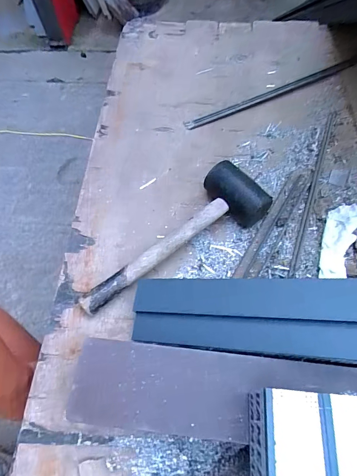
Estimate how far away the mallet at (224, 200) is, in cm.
46.0
